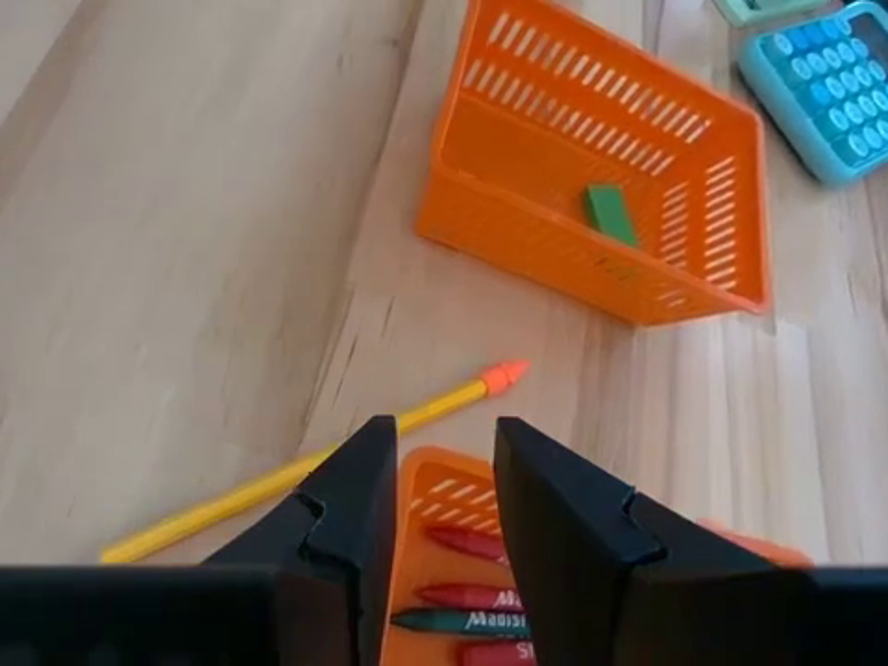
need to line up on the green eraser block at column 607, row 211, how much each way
3.7 inches right and 0.4 inches up
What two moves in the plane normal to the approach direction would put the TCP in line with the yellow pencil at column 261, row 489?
2.2 inches left and 2.5 inches down
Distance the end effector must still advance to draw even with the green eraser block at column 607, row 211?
8.1 inches
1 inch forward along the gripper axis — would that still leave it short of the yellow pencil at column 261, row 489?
Yes
